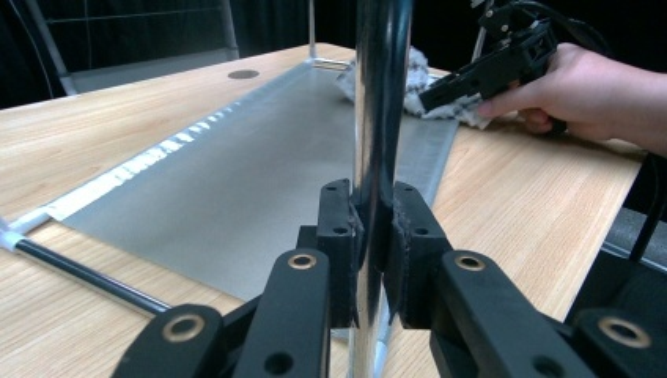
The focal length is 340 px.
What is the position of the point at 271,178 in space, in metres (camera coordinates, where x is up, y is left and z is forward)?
(0.010, 0.056, 0.305)

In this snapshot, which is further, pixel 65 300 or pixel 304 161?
pixel 304 161

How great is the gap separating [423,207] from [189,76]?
1.843 ft

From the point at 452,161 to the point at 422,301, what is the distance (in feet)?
0.895

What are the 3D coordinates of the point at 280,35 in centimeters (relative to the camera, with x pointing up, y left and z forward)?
(98.6, 34.2, 218.3)

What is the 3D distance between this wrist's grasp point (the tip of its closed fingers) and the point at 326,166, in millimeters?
212

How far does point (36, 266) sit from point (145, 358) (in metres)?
0.238

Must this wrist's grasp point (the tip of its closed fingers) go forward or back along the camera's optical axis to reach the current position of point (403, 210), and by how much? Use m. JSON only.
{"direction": "back", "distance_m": 0.024}

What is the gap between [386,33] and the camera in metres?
0.071

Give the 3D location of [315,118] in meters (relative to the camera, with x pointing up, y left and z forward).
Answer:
(0.085, 0.023, 0.412)

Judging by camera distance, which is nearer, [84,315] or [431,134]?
[84,315]

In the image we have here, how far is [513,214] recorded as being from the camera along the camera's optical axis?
0.863 feet

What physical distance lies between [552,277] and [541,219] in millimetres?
60

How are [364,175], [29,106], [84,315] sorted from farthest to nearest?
1. [29,106]
2. [84,315]
3. [364,175]

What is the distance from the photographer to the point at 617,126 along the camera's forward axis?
1.014ft

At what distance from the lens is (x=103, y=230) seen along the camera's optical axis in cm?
24.9

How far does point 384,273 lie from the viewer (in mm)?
93

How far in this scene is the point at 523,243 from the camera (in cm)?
23.7

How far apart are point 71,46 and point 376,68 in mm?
1869

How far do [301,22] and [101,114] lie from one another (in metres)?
2.099

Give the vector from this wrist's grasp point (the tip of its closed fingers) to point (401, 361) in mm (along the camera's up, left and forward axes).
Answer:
(-78, -24, 56)

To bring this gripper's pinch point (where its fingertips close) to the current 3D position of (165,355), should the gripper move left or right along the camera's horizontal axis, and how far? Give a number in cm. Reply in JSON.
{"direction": "left", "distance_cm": 3.5}

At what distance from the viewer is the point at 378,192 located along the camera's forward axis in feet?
0.283

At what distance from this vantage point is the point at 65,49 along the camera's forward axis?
142.7cm

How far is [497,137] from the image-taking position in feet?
1.220

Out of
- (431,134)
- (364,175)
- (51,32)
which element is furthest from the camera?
(51,32)
